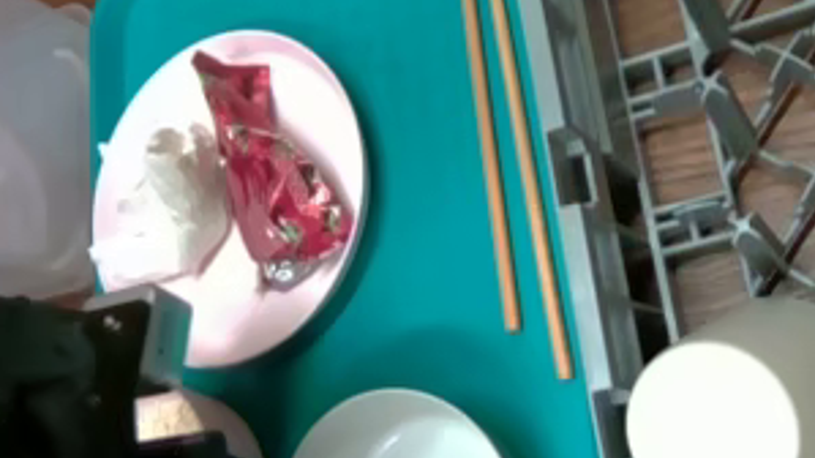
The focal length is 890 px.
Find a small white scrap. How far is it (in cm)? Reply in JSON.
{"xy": [170, 205], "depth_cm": 46.9}
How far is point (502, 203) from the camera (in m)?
0.431
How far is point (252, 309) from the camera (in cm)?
47.7
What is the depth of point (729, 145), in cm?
35.8
